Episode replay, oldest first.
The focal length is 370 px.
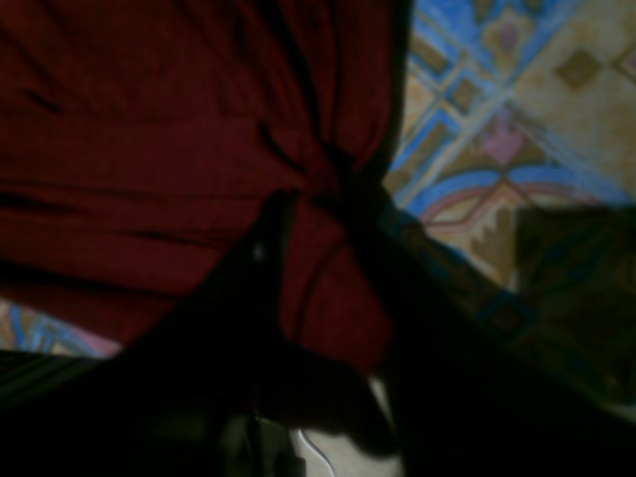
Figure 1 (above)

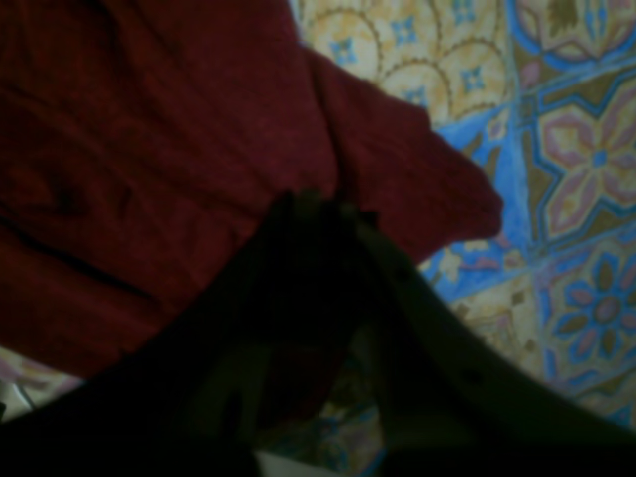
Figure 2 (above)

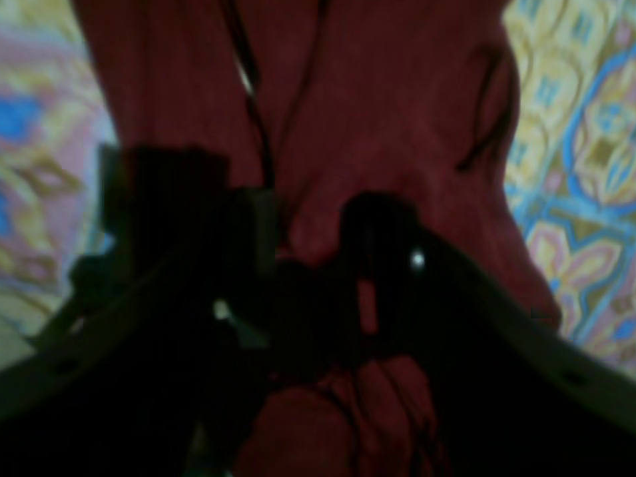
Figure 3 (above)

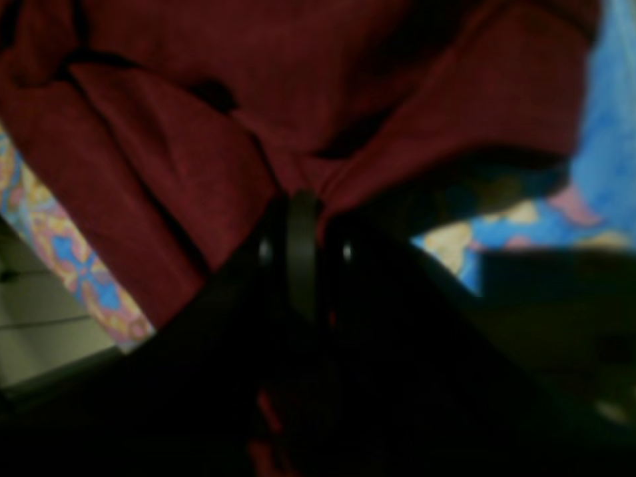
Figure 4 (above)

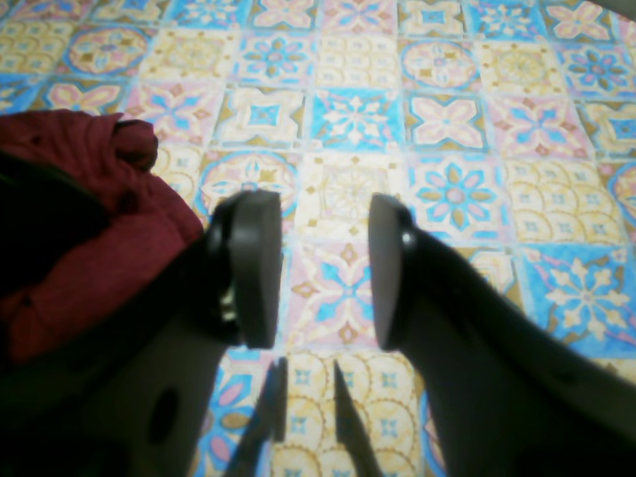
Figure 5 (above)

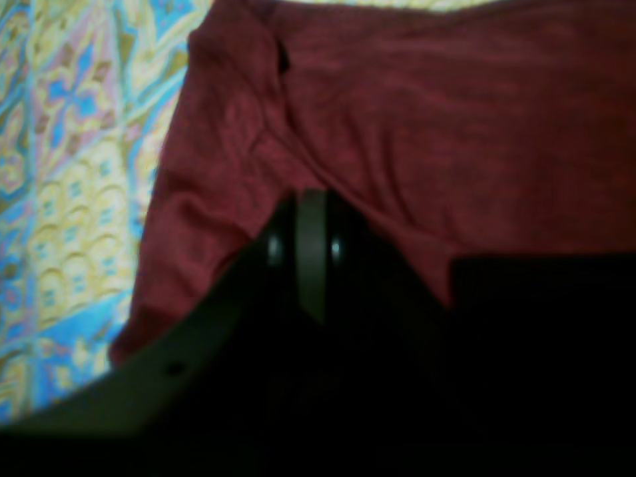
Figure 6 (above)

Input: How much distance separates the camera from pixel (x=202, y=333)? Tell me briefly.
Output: 0.066 m from the camera.
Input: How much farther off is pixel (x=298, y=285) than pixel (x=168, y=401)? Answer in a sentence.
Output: Depth difference is 0.046 m.
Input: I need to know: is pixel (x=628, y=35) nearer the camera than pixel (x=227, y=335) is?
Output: no
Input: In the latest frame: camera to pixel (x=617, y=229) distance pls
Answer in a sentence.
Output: That's 0.086 m.
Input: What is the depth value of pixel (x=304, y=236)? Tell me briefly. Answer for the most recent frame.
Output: Around 0.096 m.
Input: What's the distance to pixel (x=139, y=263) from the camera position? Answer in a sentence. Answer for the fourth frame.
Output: The depth is 0.151 m.
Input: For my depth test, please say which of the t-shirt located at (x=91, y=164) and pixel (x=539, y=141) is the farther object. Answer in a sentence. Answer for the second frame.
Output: I think pixel (x=539, y=141).
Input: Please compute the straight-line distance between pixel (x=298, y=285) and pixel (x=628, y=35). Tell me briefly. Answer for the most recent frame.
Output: Just about 0.101 m.
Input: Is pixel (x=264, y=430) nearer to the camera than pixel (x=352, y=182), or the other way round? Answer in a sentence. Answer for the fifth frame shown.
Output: The nearer one is pixel (x=264, y=430).
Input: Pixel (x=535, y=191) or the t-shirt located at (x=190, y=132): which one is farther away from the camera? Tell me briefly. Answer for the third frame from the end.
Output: Farther: the t-shirt located at (x=190, y=132)
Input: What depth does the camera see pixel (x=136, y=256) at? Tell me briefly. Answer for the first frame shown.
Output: Estimated at 0.119 m.
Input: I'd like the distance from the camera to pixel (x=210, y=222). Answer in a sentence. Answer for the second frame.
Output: Its depth is about 0.146 m.
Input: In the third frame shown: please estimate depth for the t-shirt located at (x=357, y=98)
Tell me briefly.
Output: Close to 0.130 m.
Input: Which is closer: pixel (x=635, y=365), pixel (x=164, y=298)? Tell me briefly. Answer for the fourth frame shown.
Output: Pixel (x=635, y=365), it seems.
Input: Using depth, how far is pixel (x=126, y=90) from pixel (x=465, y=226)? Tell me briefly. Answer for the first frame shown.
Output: Roughly 0.104 m.
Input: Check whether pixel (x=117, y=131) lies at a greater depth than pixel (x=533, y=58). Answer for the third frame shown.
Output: no
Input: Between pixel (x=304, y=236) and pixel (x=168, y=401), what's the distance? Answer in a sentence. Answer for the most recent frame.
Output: It comes to 0.053 m.
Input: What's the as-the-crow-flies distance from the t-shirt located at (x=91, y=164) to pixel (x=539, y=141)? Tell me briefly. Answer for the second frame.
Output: Around 0.199 m.
